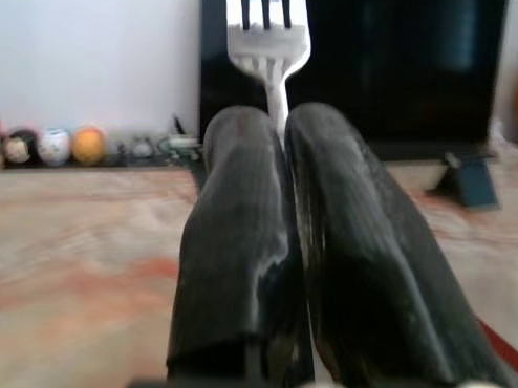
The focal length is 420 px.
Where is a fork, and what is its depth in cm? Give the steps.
Pixel: (271, 52)
Opposite edges: (228, 29), (307, 26)
Apparent size = √((307 − 228)² + (29 − 26)²) = 79 px
Physical size ≈ 2.3 cm
Depth = focal length × physical size / apparent size = 420 × 2.3 / 79 = 12.2 cm
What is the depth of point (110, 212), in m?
0.594
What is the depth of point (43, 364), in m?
0.311
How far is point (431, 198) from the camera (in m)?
0.676
